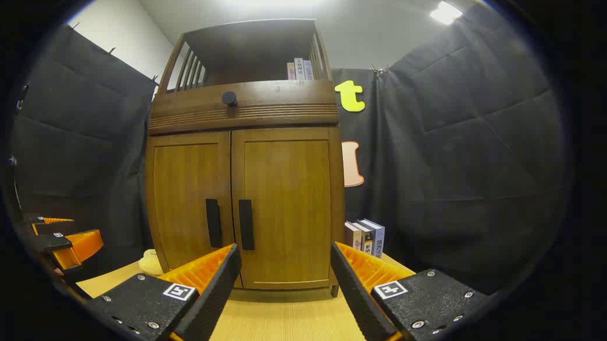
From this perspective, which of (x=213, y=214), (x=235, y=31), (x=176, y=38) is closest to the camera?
(x=213, y=214)

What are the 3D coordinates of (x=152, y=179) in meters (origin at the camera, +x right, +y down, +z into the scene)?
(-0.431, 0.037, 0.409)

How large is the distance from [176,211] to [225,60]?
888 millimetres

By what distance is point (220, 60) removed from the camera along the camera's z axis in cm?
77.4

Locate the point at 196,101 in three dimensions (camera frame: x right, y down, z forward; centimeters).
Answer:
(-30.7, -22.7, 44.1)

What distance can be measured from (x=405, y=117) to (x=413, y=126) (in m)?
0.09

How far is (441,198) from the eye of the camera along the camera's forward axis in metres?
0.70

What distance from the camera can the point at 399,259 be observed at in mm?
845

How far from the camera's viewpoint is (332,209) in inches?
17.94

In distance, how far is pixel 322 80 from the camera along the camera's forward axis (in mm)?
491

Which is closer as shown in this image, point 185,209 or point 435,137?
point 185,209

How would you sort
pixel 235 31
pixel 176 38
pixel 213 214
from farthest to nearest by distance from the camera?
pixel 176 38 > pixel 235 31 > pixel 213 214

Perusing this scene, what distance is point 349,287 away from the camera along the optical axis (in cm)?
9.4

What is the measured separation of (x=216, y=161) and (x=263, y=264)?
13.25 inches

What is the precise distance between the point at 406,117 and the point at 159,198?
121.2cm

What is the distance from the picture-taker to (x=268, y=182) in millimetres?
446

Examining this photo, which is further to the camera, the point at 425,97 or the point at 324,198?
the point at 425,97

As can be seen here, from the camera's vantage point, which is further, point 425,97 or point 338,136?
point 425,97

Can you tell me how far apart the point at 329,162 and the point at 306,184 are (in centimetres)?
8.3

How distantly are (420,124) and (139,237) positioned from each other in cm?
191.8

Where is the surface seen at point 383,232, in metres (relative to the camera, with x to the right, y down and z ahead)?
(0.277, 0.240, 0.569)

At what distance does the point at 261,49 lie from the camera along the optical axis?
71.8 cm

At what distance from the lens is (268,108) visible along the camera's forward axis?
1.509ft
